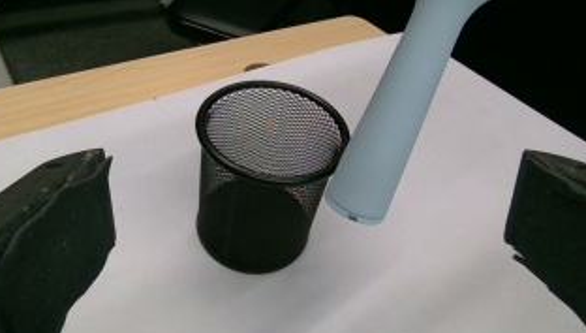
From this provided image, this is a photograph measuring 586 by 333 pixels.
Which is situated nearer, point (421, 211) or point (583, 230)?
point (583, 230)

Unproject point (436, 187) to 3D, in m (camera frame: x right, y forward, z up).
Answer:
(0.131, 0.375, -0.019)

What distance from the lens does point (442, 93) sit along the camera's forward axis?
0.495 metres

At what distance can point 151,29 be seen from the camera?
1.698 m

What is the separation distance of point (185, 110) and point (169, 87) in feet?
0.230

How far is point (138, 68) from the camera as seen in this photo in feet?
1.478

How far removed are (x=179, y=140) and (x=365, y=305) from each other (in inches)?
8.03

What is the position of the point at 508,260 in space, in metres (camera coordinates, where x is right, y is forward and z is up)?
(0.173, 0.331, -0.076)

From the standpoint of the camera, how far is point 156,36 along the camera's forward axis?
1.668 meters

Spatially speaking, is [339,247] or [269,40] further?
[269,40]

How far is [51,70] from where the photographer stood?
139.2 cm

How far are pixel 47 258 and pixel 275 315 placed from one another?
8.33 inches

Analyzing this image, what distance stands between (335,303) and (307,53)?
36.3cm

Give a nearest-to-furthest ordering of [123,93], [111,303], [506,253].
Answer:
[111,303] → [506,253] → [123,93]

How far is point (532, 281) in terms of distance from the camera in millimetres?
321

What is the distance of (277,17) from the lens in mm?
881

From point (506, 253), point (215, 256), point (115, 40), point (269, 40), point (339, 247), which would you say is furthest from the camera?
point (115, 40)

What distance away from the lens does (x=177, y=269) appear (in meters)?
0.270

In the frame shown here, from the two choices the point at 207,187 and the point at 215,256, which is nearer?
the point at 207,187

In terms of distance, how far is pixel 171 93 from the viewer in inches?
16.99

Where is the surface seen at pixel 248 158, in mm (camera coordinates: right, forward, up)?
(-31, 288, 5)

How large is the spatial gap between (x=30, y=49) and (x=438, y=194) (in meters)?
1.594

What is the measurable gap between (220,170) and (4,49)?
1.611 meters
